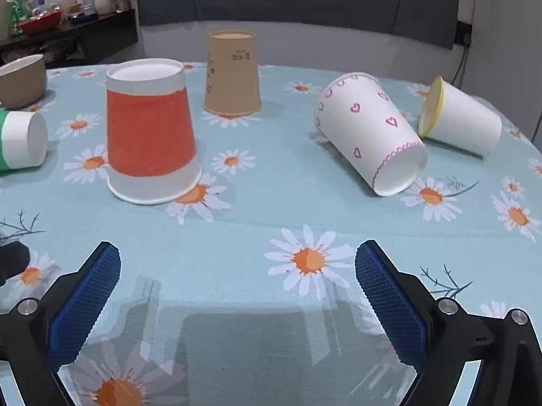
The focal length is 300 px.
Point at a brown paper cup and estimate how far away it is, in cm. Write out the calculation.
Position in the image: (233, 70)
Edges: (207, 73), (257, 73)
Size in pixels = 257 - 207 = 50 px
Actual size ≈ 5.6 cm
Depth = focal length * actual size / size in pixels = 300 * 5.6 / 50 = 33.6 cm
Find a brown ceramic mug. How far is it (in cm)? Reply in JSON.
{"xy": [18, 83], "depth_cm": 35.9}
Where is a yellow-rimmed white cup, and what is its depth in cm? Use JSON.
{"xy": [453, 118], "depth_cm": 24.3}
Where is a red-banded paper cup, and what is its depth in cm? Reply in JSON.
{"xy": [152, 151], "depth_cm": 19.5}
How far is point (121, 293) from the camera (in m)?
0.151
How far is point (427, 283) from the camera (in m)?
0.146
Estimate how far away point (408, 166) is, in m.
0.202
